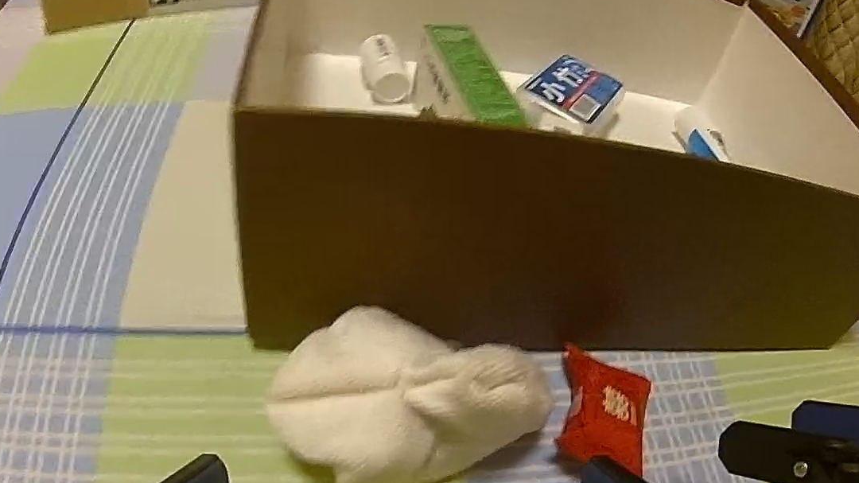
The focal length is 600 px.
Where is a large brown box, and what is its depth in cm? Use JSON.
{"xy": [542, 258], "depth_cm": 21.4}
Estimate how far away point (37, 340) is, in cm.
23.1
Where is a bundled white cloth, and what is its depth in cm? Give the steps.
Pixel: (406, 417)
Endpoints: (290, 454), (491, 344)
Span in pixels = sqrt((491 - 290)^2 + (454 - 344)^2) = 229 px
Real span ≈ 7.4 cm
Distance = focal length * real span / span in pixels = 600 * 7.4 / 229 = 19.4 cm
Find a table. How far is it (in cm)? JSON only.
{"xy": [23, 258], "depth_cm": 25.4}
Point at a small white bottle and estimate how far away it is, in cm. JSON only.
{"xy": [382, 68], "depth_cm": 34.7}
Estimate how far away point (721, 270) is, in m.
0.227
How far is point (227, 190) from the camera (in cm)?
30.0
